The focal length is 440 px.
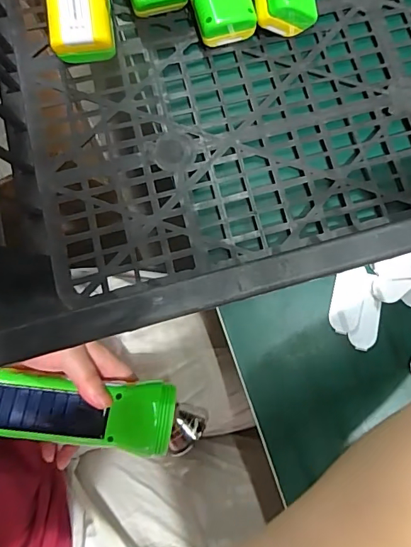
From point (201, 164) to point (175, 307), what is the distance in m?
0.160

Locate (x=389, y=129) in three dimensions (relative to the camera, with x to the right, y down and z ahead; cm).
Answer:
(14.0, -11.2, 30.2)

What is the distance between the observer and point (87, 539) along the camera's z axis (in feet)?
1.369

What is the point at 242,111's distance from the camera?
313mm

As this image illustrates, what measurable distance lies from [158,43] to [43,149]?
0.119 meters

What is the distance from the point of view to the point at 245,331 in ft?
1.018

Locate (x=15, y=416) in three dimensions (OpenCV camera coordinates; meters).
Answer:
(-0.128, 0.091, 0.340)

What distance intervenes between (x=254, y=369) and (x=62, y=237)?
158 millimetres

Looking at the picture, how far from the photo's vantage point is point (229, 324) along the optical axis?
12.23 inches

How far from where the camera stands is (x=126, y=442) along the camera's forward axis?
13.65 inches

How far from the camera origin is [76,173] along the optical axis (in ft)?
1.017

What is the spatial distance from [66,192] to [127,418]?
16.8cm

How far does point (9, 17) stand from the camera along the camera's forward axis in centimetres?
31.8

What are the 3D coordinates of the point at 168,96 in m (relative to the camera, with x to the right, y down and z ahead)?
(-0.026, -0.137, 0.311)

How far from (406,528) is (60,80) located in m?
0.331

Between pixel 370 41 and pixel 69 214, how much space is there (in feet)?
0.869

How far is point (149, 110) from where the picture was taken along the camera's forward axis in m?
0.310

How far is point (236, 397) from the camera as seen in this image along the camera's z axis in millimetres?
426
